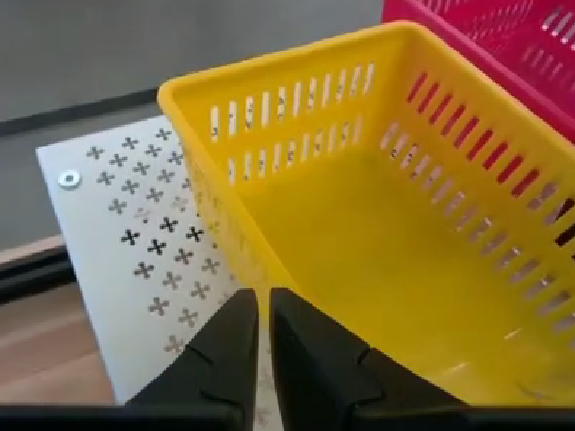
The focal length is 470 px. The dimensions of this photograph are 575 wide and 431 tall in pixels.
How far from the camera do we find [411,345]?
0.18 metres

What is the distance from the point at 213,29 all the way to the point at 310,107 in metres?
1.89

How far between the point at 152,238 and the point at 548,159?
140 millimetres

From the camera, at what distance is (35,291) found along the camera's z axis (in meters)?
0.29

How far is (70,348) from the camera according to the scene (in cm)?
27.6

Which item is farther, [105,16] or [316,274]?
[105,16]

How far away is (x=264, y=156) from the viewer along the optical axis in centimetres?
19.2

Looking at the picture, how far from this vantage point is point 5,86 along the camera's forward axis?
5.056ft

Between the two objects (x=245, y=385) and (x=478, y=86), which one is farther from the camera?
(x=478, y=86)

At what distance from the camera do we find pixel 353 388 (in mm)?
64

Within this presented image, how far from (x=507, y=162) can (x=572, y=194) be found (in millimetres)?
23

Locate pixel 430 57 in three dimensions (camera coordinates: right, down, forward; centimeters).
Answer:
(5.3, -6.0, 18.9)

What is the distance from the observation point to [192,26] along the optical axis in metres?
1.90

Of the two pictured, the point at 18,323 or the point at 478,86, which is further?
the point at 18,323

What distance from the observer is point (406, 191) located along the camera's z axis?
215 mm

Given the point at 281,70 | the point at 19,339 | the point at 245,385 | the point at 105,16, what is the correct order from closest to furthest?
the point at 245,385 → the point at 281,70 → the point at 19,339 → the point at 105,16

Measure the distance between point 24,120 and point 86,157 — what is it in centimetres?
152.2

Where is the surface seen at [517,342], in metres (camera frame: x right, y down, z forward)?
(0.082, 0.046, 0.182)

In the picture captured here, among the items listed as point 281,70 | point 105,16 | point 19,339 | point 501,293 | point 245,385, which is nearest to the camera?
point 245,385

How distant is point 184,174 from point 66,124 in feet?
4.87

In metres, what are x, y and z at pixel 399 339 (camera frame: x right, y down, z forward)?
(0.040, 0.045, 0.177)

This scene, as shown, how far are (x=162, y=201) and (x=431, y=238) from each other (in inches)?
4.41

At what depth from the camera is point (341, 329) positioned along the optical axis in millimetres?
83
